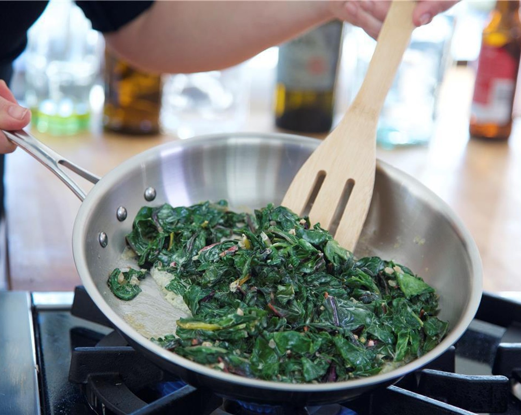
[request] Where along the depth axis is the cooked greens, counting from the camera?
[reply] Around 72.8 centimeters.
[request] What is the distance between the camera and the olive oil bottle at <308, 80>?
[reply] Around 114.3 centimeters.
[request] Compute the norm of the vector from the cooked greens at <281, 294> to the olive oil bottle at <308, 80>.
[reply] Around 46.5 centimeters.
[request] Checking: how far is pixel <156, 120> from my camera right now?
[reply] Around 116.4 centimeters.
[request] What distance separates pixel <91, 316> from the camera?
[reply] Around 77.2 centimeters.
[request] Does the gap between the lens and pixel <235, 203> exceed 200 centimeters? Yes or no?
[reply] No.
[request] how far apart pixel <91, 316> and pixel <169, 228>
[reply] Around 9.6 centimeters.
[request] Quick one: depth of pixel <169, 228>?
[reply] Around 81.3 centimeters.
